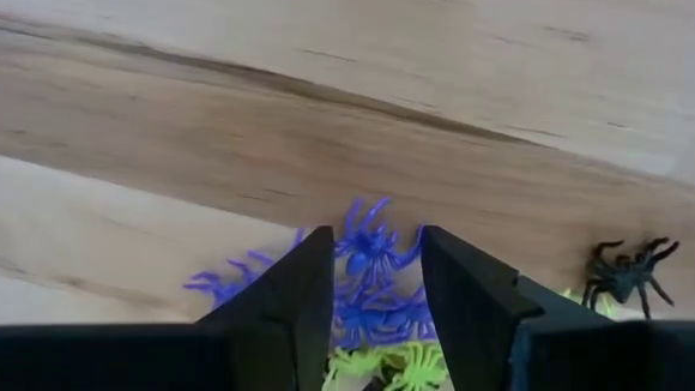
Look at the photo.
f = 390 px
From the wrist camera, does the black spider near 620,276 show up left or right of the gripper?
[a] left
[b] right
b
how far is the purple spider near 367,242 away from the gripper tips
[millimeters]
6 millimeters
